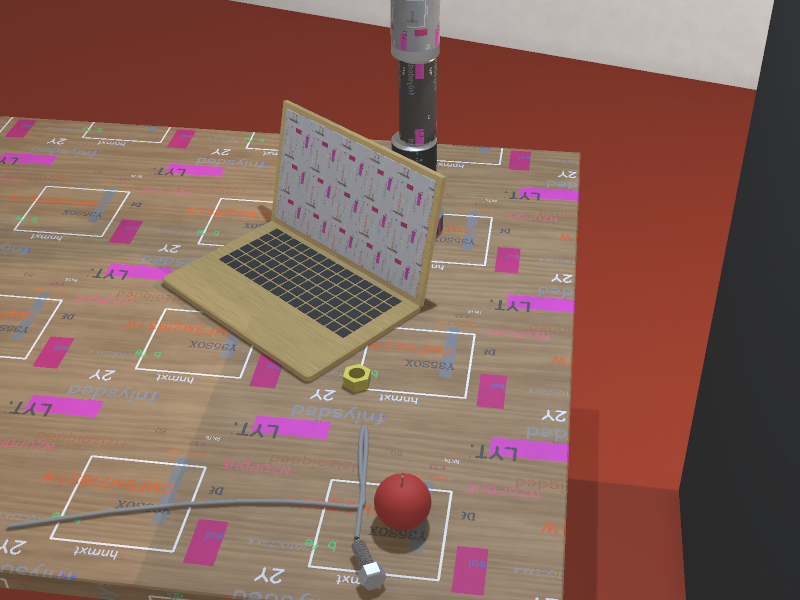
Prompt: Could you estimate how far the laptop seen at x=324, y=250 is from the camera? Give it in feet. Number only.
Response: 5.6

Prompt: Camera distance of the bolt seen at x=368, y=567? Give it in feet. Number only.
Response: 4.0

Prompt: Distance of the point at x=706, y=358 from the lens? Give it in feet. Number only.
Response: 7.1

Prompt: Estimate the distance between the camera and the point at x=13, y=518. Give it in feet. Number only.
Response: 4.3

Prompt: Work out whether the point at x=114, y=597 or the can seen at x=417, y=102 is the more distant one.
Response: can seen at x=417, y=102

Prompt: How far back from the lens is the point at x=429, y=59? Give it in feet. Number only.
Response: 5.1

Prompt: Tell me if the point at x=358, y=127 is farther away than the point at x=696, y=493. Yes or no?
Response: Yes.

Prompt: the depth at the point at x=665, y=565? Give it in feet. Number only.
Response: 7.3

